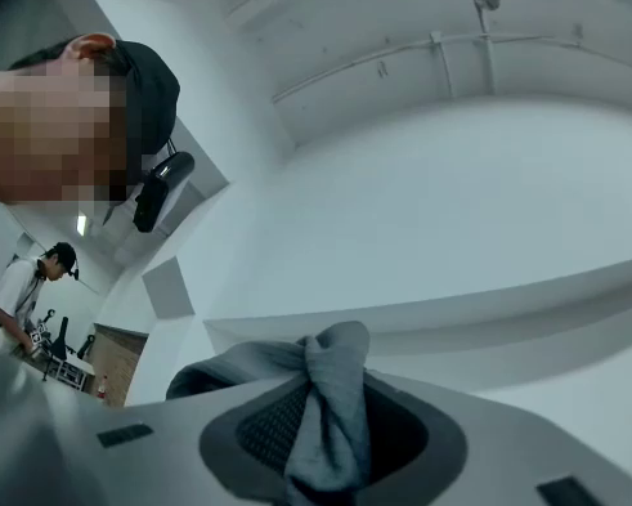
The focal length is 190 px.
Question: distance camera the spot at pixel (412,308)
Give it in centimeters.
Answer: Looking through the camera, the spot at pixel (412,308) is about 30.1 centimeters away.

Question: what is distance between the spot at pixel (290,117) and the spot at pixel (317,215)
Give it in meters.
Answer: Going straight from the spot at pixel (290,117) to the spot at pixel (317,215) covers 1.315 meters.

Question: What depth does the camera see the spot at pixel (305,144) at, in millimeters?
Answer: In camera coordinates, the spot at pixel (305,144) has a depth of 1517 millimeters.

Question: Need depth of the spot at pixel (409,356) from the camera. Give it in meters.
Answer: From the lens, the spot at pixel (409,356) is about 0.345 meters away.

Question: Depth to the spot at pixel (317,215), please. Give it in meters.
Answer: The depth of the spot at pixel (317,215) is 0.615 meters.

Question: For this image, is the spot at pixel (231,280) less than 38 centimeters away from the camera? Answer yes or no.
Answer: No

